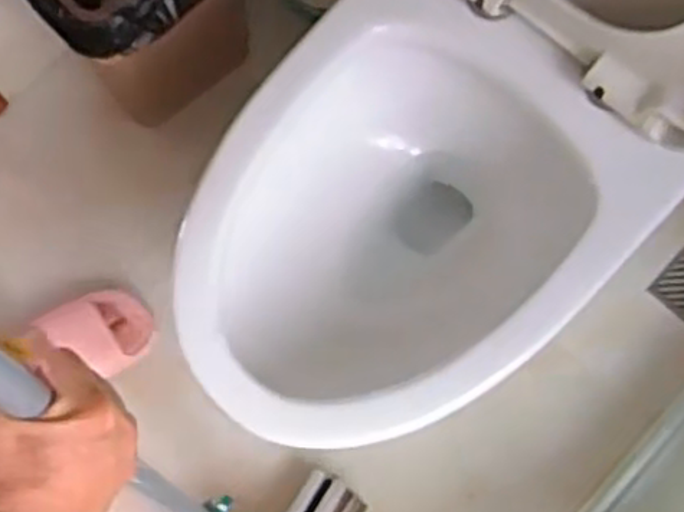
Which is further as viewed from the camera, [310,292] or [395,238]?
[395,238]

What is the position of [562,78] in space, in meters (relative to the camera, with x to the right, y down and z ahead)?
(0.205, -0.166, 0.929)

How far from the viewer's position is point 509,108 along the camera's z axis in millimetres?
995

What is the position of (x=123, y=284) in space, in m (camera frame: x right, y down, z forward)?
(-0.284, 0.036, 1.250)

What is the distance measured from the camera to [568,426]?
3.906 feet

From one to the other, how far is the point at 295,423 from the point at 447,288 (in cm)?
27.8

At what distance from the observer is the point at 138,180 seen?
129.9 centimetres

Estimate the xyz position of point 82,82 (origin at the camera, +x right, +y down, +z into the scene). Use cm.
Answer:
(-35.6, -23.8, 132.5)

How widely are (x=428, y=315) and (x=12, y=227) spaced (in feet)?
1.97

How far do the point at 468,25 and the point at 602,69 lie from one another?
13.7 cm

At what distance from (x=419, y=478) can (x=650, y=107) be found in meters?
0.58

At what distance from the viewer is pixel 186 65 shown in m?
1.31

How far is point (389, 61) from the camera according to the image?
3.309ft

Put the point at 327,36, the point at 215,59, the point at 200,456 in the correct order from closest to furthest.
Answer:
the point at 327,36 < the point at 200,456 < the point at 215,59

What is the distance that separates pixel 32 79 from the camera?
51.96 inches

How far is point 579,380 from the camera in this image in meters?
1.21

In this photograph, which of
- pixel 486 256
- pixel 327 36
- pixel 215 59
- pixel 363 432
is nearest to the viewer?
pixel 363 432

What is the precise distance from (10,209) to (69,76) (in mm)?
199

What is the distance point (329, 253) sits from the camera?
39.13 inches

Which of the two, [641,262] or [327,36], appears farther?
[641,262]

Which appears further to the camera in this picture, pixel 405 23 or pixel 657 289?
pixel 657 289

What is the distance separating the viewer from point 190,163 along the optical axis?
1295mm

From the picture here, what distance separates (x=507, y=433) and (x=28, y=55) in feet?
2.62
